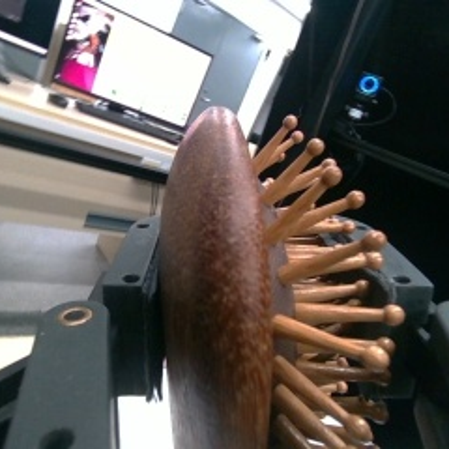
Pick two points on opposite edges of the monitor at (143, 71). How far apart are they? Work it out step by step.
Actual size ≈ 59.5 cm
Edges: (64, 37), (196, 94)
Apparent size = sqrt((196 - 64)^2 + (94 - 37)^2) = 144 px
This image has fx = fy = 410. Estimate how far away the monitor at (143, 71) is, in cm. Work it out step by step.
Distance from the camera = focal length * actual size / apparent size = 410 * 59.5 / 144 = 169.4 cm
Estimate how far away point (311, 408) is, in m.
0.078
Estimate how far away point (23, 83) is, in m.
1.520
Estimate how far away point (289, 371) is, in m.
0.080
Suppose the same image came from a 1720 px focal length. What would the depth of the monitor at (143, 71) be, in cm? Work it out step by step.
Distance from the camera = focal length * actual size / apparent size = 1720 * 59.5 / 144 = 710.7 cm
